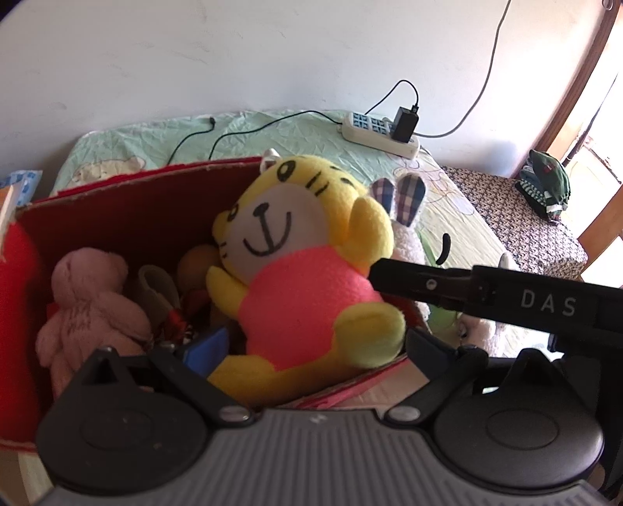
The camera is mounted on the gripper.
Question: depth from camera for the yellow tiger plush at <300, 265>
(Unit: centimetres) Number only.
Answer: 17.6

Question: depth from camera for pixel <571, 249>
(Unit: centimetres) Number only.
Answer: 86.2

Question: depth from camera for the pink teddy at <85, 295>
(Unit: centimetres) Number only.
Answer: 16.0

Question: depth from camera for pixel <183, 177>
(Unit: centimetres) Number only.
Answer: 21.2

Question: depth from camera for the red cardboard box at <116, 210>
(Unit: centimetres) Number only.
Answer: 20.0

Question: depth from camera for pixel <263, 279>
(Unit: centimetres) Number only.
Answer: 18.5

